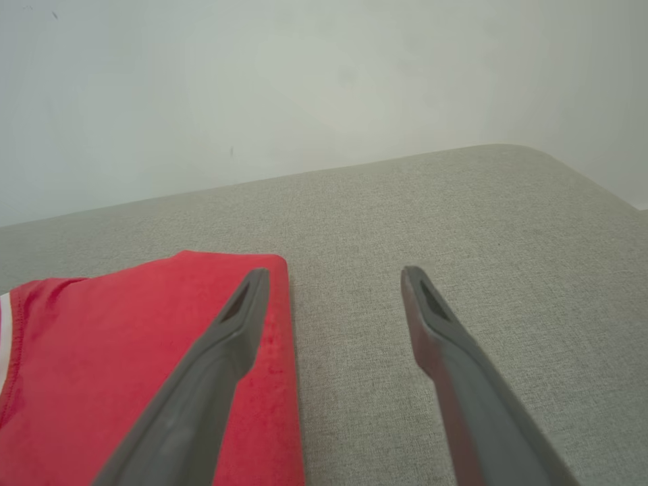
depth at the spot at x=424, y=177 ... 15 in
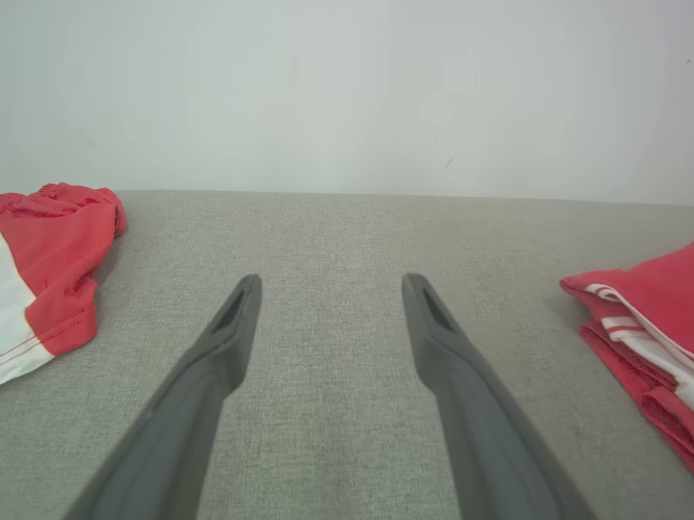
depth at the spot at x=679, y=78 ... 24 in
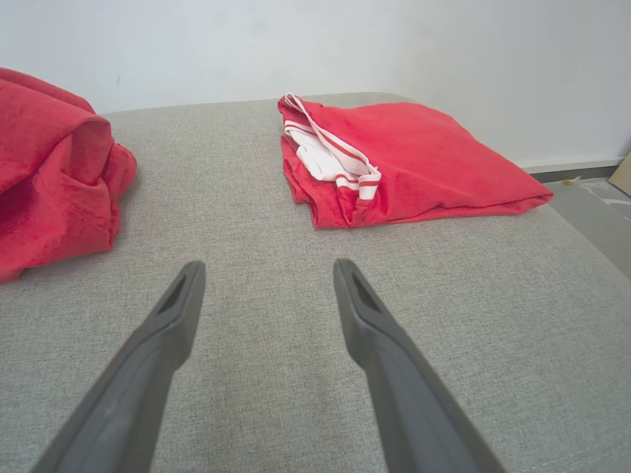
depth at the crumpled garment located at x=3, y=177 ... 7 in
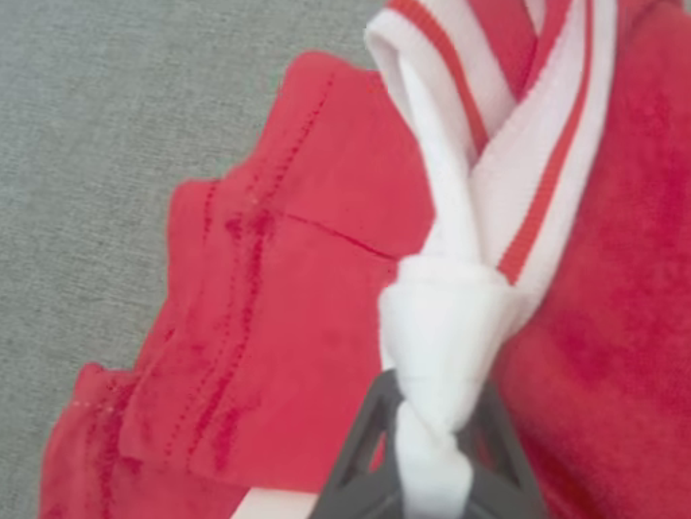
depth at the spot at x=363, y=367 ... 6 in
